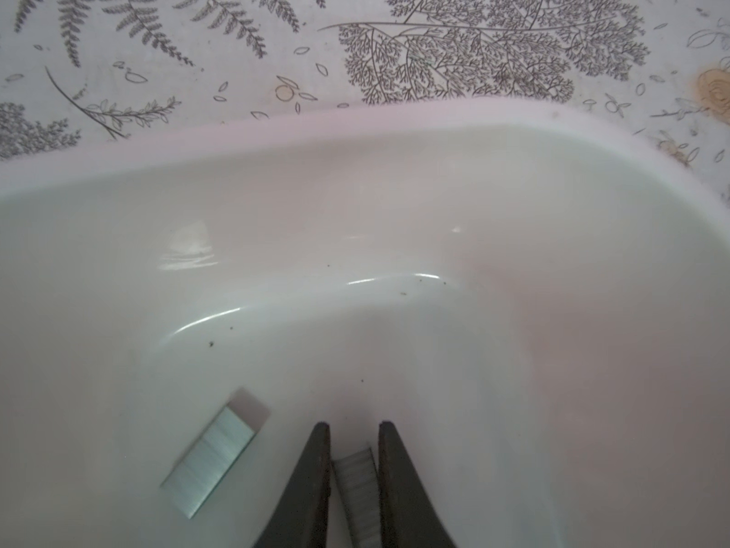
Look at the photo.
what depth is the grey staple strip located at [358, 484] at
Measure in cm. About 9.6 cm
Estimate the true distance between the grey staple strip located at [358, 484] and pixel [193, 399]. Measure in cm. About 5.7 cm
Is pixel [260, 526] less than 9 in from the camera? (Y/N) Y
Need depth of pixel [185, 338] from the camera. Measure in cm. About 9.8 cm
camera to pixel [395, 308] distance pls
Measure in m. About 0.110 m
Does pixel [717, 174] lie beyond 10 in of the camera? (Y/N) N
